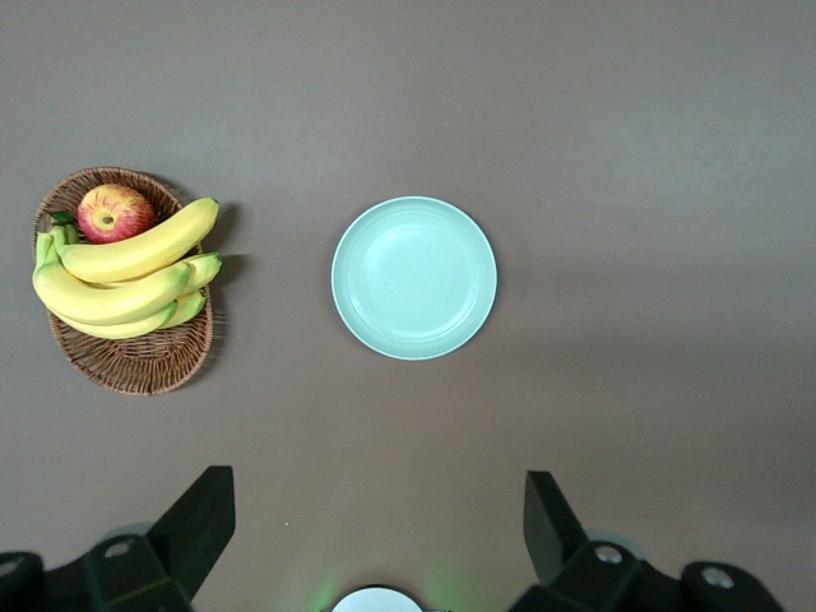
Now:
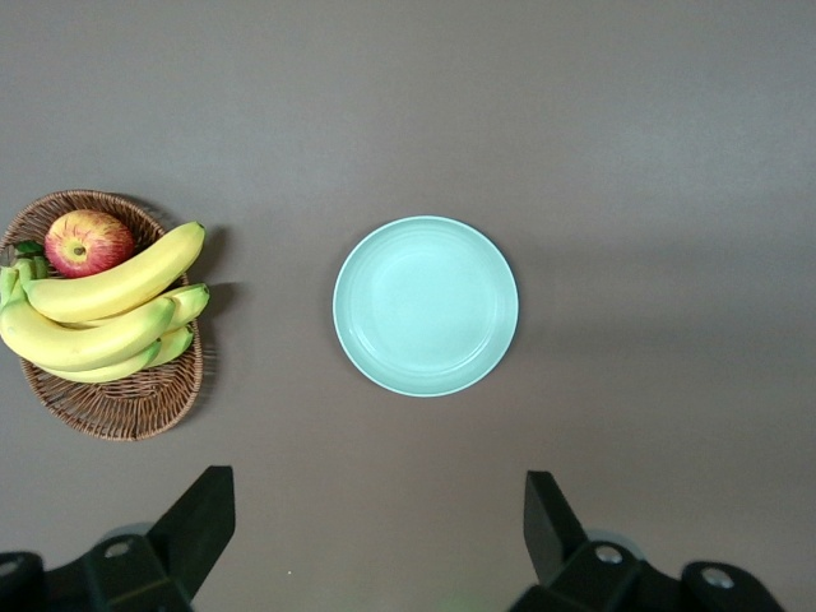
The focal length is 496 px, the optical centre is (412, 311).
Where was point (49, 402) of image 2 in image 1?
[73, 358]
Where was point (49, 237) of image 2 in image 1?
[81, 207]
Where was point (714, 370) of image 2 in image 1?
[673, 342]
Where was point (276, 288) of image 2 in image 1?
[280, 260]
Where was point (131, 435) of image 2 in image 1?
[147, 390]
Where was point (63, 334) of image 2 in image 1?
[91, 292]
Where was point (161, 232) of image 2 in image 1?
[179, 206]
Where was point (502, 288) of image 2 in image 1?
[483, 264]
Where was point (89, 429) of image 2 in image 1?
[109, 384]
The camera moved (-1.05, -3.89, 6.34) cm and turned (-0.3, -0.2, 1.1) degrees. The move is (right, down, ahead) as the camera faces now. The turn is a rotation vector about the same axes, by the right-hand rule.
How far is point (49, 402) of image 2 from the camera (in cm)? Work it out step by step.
Match in image 1: (73, 358)
Lens distortion: small
With the camera's turn undone = (73, 358) rotated by (0.3, 0.2, -1.1) degrees = (77, 362)
Disparity in y = 362 - 402 = -40 px
Pixels from centre = 362 - 311 = 51 px
Depth = (focal length * move down - pixels from centre * move ahead) / disparity = (496 * (-3.89) - 51 * 6.34) / (-40) = (-1929.44 - 323.34) / (-40) = -2252.78 / (-40) = 56.3 cm
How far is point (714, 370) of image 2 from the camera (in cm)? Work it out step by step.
Match in image 1: (673, 342)
Lens distortion: small
With the camera's turn undone = (673, 342) rotated by (0.3, 0.2, -1.1) degrees = (676, 334)
Disparity in x = 676 - 714 = -38 px
Pixels from centre = 676 - 412 = 264 px
Depth = (focal length * move right - pixels from centre * move ahead) / disparity = (496 * (-1.05) - 264 * 6.34) / (-38) = (-520.8 - 1673.76) / (-38) = -2194.56 / (-38) = 57.8 cm
